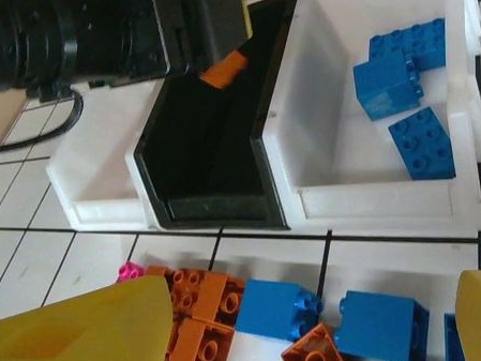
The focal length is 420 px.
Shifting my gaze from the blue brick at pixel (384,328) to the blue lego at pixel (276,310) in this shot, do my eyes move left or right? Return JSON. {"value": "left"}
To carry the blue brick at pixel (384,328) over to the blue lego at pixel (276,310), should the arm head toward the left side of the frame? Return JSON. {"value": "yes"}
